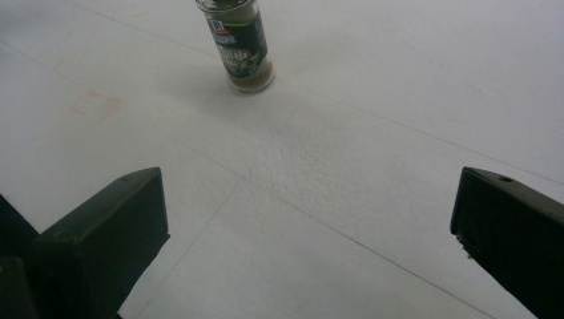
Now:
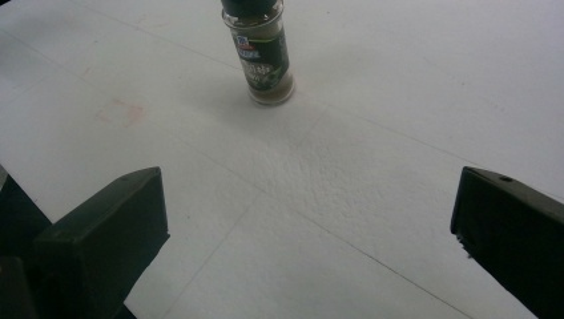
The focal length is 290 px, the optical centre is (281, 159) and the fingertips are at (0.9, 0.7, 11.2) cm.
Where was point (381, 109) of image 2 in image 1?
[361, 93]
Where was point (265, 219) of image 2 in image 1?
[246, 207]
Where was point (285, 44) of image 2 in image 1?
[262, 29]
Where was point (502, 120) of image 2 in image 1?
[480, 101]
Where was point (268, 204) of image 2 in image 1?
[248, 191]
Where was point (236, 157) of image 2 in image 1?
[215, 146]
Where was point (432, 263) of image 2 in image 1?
[413, 243]
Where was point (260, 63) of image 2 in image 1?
[237, 48]
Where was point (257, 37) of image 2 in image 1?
[232, 21]
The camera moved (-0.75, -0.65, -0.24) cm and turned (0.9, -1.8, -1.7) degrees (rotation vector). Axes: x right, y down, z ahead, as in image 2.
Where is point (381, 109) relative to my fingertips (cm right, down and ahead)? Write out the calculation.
Match in image 1: (361, 93)
Lens distortion: small
Without the rotation = (361, 93) rotated by (-0.9, 1.8, 1.7) degrees = (372, 100)
Parallax in x = 372 - 381 = -9 px, too small to triangulate
Estimated depth ≈ 23.1 cm
Right of the camera = (x - centre x) * depth / focal length = (381 - 281) * 23.1 / 290 = 8.0 cm
Down from the camera = (y - centre y) * depth / focal length = (109 - 159) * 23.1 / 290 = -4.0 cm
Offset = (right, down, depth) - fingertips = (8.0, -4.0, 23.1) - (0.9, 0.7, 11.2) = (7.1, -4.7, 11.9) cm
Between the fingers? no
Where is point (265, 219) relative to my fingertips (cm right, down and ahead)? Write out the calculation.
Match in image 1: (246, 207)
Lens distortion: small
Without the rotation = (246, 207) rotated by (-0.9, 1.8, 1.7) degrees = (254, 211)
Parallax in x = 254 - 265 = -11 px
Pixels from centre = 254 - 281 = -27 px
Depth = (focal length * move right - pixels from centre * move ahead) / parallax = (290 * (-0.75) - (-27) * (-0.24)) / (-11) = (-217.5 - 6.48) / (-11) = -223.98 / (-11) = 20.4 cm
Right of the camera = (x - centre x) * depth / focal length = (265 - 281) * 20.4 / 290 = -1.1 cm
Down from the camera = (y - centre y) * depth / focal length = (219 - 159) * 20.4 / 290 = 4.2 cm
Offset = (right, down, depth) - fingertips = (-1.1, 4.2, 20.4) - (0.9, 0.7, 11.2) = (-2.0, 3.5, 9.2) cm
Between the fingers? no
